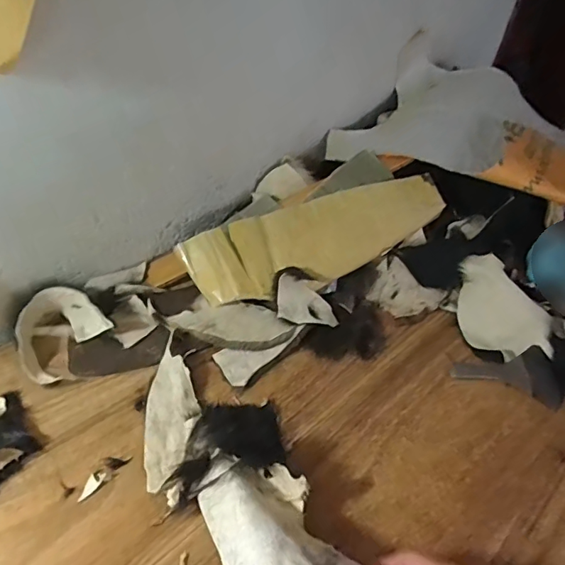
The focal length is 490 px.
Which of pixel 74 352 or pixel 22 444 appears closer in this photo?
pixel 22 444

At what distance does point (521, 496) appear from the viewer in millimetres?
525

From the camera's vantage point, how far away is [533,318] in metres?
0.66

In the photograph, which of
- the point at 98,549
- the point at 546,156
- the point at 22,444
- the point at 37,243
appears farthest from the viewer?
the point at 546,156

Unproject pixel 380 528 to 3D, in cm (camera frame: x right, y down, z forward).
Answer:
(9.8, 24.6, 48.8)

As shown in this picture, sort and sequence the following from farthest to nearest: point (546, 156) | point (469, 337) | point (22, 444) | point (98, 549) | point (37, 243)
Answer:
point (546, 156) > point (469, 337) > point (37, 243) > point (22, 444) > point (98, 549)

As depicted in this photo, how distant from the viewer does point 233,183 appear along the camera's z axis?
0.77 meters

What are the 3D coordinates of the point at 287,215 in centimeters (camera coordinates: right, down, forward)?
(0.7, -10.3, 74.8)

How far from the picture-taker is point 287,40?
81.1 cm

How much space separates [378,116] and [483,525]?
723mm

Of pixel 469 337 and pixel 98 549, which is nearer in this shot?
pixel 98 549

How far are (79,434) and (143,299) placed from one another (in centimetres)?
21.0

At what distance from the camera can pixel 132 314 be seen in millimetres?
664

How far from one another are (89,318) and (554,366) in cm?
61.0

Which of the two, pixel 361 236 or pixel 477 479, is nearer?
pixel 477 479

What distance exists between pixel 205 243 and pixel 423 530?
1.459 ft

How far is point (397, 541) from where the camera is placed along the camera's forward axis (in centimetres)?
47.9

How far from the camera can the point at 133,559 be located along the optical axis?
45.1 cm

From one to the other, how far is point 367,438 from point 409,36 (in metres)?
0.73

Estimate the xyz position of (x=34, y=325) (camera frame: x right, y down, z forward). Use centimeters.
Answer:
(-31.0, 5.4, 61.1)

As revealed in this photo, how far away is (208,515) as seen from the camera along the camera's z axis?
1.504 feet

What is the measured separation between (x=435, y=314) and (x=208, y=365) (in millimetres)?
344

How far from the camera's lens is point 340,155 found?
2.781 ft
